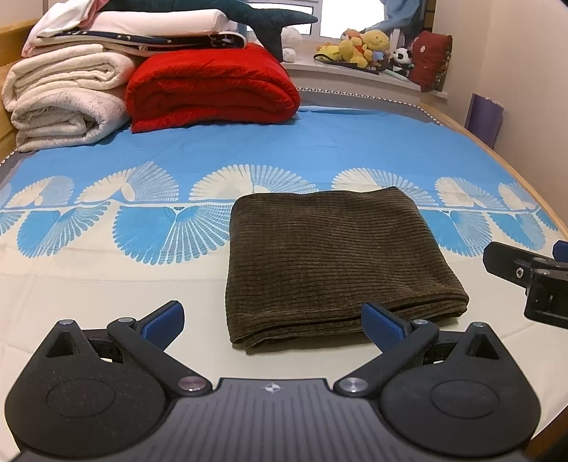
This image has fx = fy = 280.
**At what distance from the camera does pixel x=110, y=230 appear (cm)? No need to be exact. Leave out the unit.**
46

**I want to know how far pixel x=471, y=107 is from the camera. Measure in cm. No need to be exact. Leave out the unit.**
115

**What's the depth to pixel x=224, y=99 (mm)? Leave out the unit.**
807

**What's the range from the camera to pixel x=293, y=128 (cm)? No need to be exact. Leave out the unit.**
89

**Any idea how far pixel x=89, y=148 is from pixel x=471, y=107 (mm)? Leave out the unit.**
1800

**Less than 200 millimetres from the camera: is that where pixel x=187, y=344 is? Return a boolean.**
false

